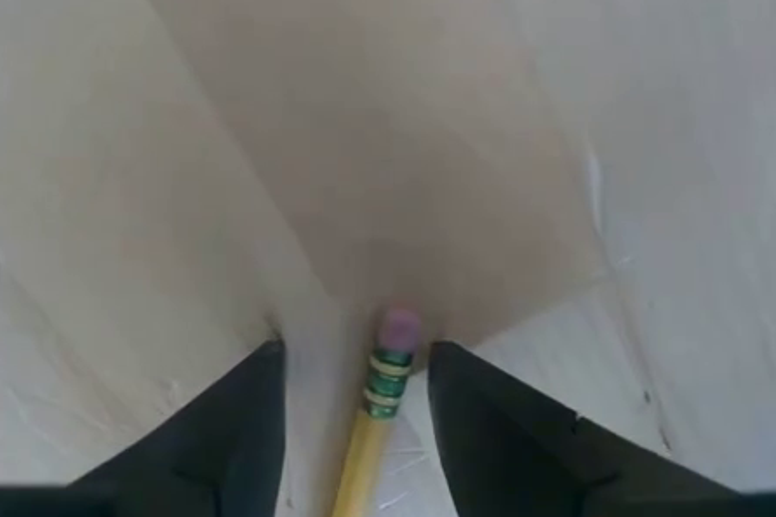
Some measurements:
- distance from camera to the yellow wooden pencil at 366,467 (centimeters): 11
- fingertip centering move for the yellow wooden pencil at 366,467 (centimeters; use signs: + is right and up): +0, -2
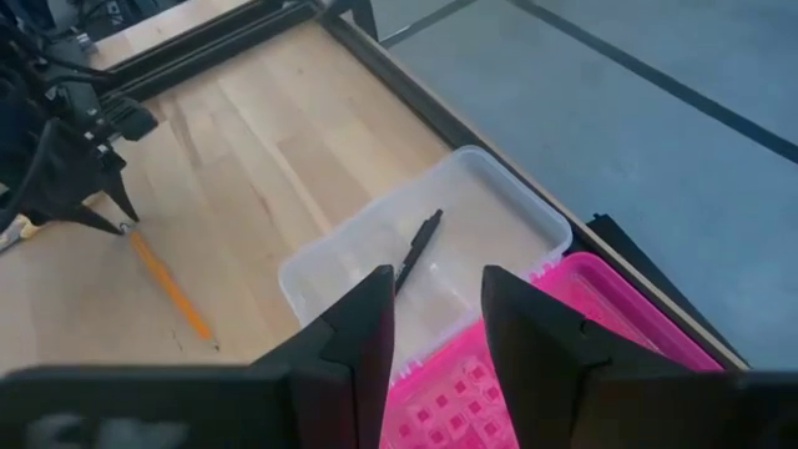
- distance from camera to the supply box at 500,213 (centimeters): 38
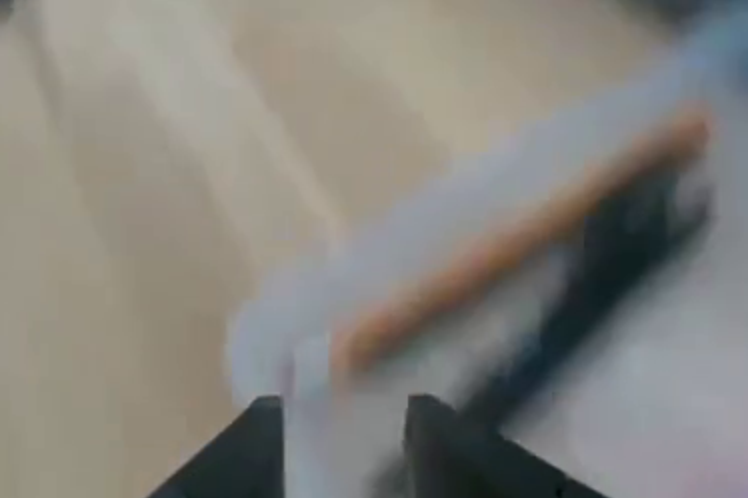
- distance from camera to the orange-brown pencil at 517,241 (centimeters): 24
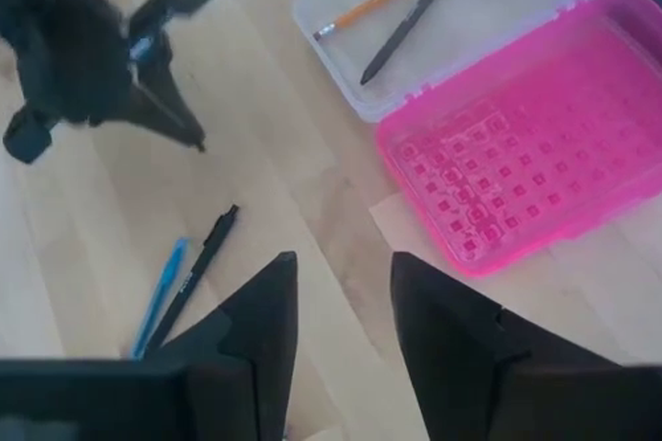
- distance from camera to the pink lid at 538,138 (centimeters): 32
